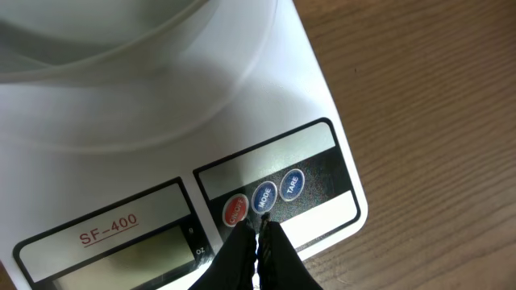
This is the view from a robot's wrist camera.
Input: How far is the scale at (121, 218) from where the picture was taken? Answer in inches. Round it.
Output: ~4 in
